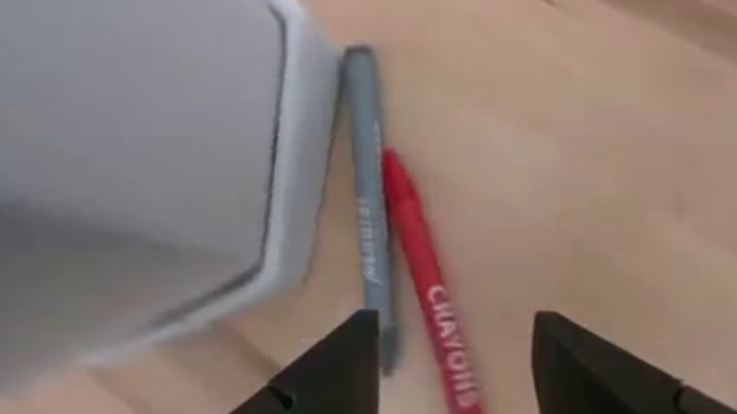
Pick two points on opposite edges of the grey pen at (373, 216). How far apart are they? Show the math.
Actual size ≈ 8.9 cm
Opposite edges: (358, 45), (388, 373)
Apparent size = √((388 − 358)² + (373 − 45)²) = 329 px
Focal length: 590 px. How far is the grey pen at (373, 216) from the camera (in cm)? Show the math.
Distance from the camera = focal length × actual size / apparent size = 590 × 8.9 / 329 = 16.0 cm
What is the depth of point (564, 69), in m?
0.141
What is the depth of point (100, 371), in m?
0.198
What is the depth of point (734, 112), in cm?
12.9
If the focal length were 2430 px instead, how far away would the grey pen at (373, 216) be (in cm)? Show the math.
Distance from the camera = focal length × actual size / apparent size = 2430 × 8.9 / 329 = 65.7 cm
